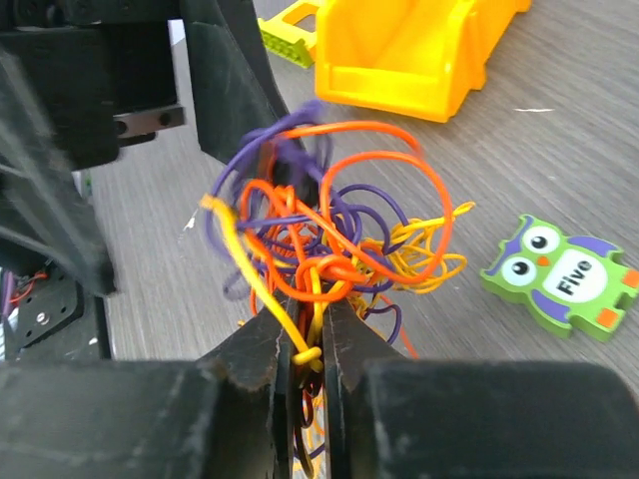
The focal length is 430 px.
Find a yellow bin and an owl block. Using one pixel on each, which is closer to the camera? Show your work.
Yellow bin: at (402, 49), depth ≈ 39.1 cm
Owl block: at (555, 273), depth ≈ 22.9 cm
Depths: 22.9 < 39.1
Closer to the camera: owl block
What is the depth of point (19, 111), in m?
0.105
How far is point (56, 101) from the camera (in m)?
0.150
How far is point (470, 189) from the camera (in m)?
0.296
